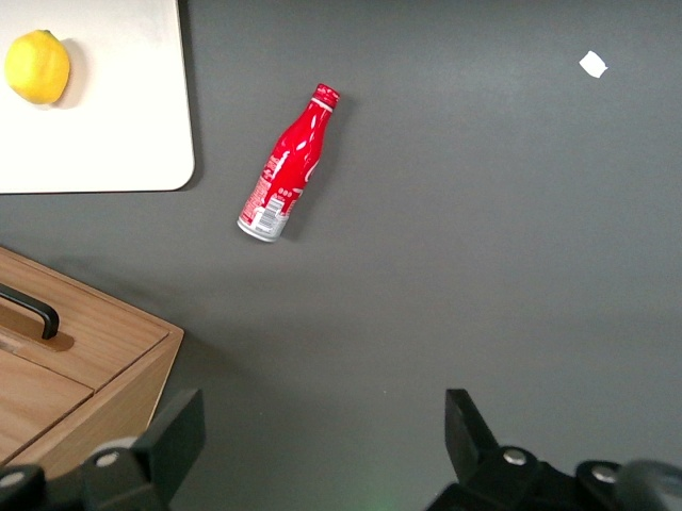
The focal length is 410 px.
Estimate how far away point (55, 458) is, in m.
0.347
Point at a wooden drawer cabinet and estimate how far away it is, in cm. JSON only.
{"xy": [75, 363], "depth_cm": 42.0}
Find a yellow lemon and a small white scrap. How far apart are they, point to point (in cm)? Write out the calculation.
Yellow lemon: pixel (37, 66), depth ≈ 45.0 cm
Small white scrap: pixel (594, 64), depth ≈ 45.9 cm
Offset across the image ≈ 62.1 cm
Depth offset = 45.9 - 45.0 = 0.9 cm
Distance = √(offset across the image² + depth offset²) = √(62.1² + 0.9²) = 62.1 cm
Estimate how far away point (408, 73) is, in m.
0.471
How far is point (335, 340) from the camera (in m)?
0.551
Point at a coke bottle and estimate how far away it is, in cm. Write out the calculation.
Position in the image: (286, 177)
Edge pixels: (254, 236), (330, 88)
Size in pixels = √((330 - 254)² + (236 - 88)²) = 166 px
True size ≈ 18.6 cm
Distance from the camera = focal length × true size / size in pixels = 410 × 18.6 / 166 = 45.9 cm
